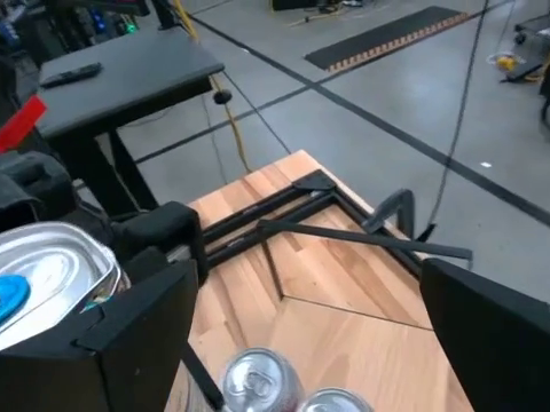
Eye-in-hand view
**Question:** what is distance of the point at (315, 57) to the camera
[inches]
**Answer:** The point at (315, 57) sits about 126.8 inches away.

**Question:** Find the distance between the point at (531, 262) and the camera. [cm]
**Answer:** 139.1 centimeters from the camera.

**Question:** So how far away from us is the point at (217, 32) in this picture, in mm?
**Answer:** Estimated at 4362 millimeters.

